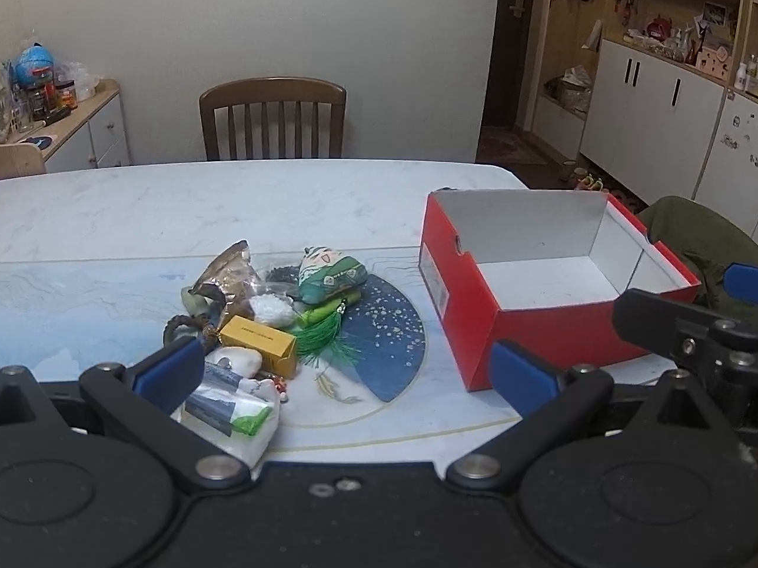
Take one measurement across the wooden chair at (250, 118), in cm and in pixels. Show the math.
Physical size ~ 43.9 cm
Edge pixels: (200, 119), (344, 117)
Size in pixels = sqrt((344 - 200)**2 + (119 - 117)**2) = 144 px
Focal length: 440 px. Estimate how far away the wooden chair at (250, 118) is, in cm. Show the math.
Distance = focal length * physical size / size in pixels = 440 * 43.9 / 144 = 134.1 cm
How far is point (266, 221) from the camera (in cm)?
63.6
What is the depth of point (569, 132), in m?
2.657
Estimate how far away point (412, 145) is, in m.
1.559
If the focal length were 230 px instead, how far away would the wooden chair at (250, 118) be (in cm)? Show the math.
Distance = focal length * physical size / size in pixels = 230 * 43.9 / 144 = 70.1 cm
